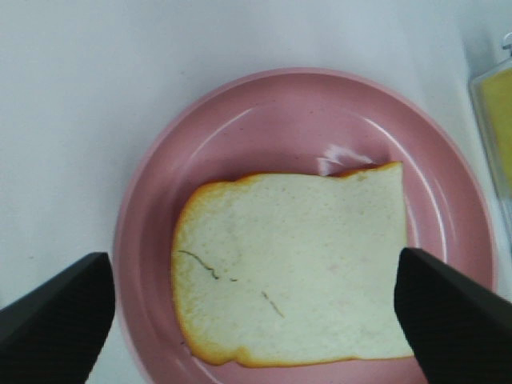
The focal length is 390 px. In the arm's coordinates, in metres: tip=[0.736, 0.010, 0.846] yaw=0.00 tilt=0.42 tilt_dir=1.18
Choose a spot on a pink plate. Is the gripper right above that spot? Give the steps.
Pink plate: pixel (305, 120)
Spot straight below the gripper: (223, 238)
Error right in the picture ≈ 0.050 m
Error up in the picture ≈ 0.067 m
Picture right, in the arm's axes = (cos(yaw), sin(yaw)) = (cos(0.00), sin(0.00)) = (1.000, 0.000)
Picture up, in the arm's axes = (-sin(yaw), cos(yaw)) = (0.000, 1.000)
Move = error right × picture right + error up × picture up = 0.050 × (1.000, 0.000) + 0.067 × (0.000, 1.000) = (0.050, 0.067) m
Target = tip + move = (0.736, 0.010) + (0.050, 0.067) = (0.786, 0.077) m
Length of the move = √(0.050² + 0.067²) = 0.084 m
Lined up (within 0.02 m)? 0.084 ≥ 0.02, so no
